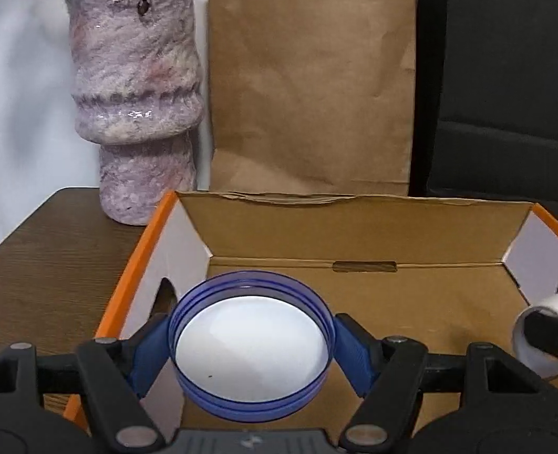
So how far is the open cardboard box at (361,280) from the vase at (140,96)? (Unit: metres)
0.247
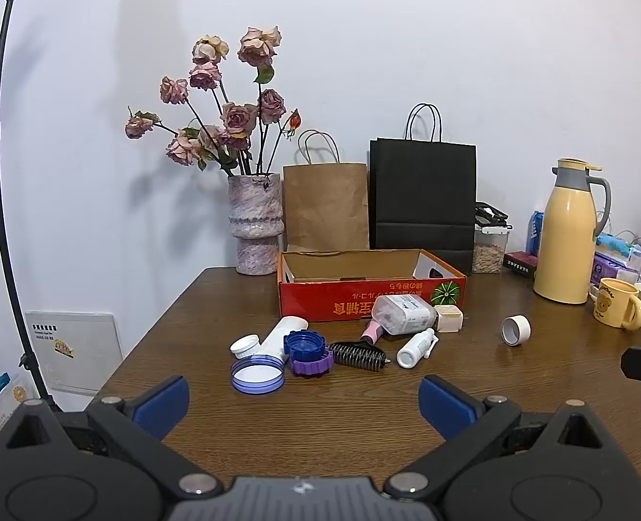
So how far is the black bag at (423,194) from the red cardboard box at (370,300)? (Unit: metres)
0.362
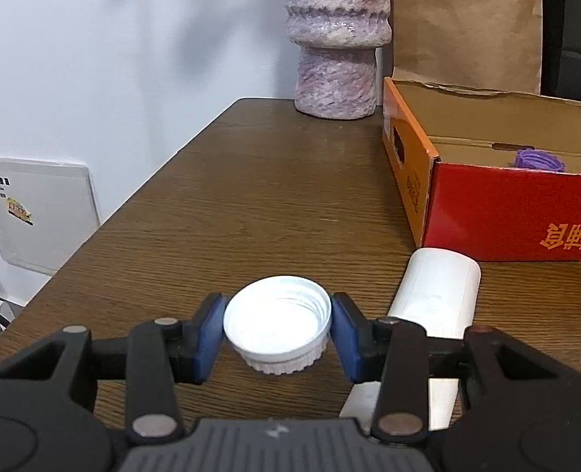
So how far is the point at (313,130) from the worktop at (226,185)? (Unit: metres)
0.166
